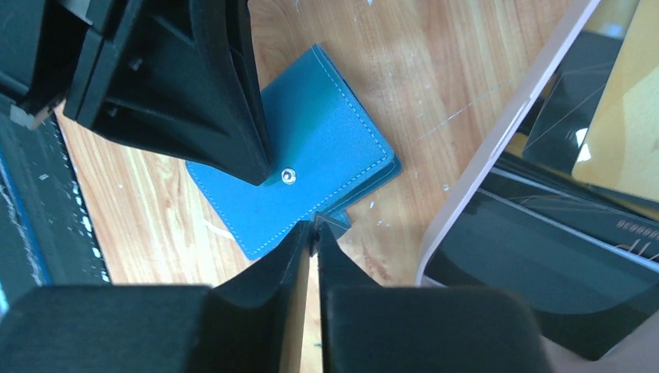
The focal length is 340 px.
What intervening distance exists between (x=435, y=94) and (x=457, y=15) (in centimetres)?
3.8

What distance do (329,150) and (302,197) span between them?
0.03 metres

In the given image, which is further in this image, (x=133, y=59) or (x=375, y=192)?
(x=375, y=192)

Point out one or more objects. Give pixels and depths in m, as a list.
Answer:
- credit cards (544, 257): 0.148 m

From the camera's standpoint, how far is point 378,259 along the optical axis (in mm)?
193

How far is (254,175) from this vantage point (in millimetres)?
166

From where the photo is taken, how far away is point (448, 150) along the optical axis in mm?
173

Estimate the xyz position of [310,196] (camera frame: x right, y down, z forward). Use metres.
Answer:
(-0.010, 0.005, 0.174)

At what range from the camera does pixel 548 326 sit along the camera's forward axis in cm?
15.6

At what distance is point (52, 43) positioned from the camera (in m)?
0.10

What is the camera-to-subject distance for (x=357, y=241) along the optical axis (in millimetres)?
194

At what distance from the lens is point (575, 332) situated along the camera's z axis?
153 millimetres

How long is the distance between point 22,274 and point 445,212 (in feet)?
1.10

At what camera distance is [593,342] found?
151 millimetres

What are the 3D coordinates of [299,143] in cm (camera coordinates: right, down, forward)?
(-1.5, -2.2, 17.0)

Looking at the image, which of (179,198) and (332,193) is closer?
(332,193)

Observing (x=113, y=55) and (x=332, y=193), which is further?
(x=332, y=193)

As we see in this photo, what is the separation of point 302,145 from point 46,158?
8.54 inches
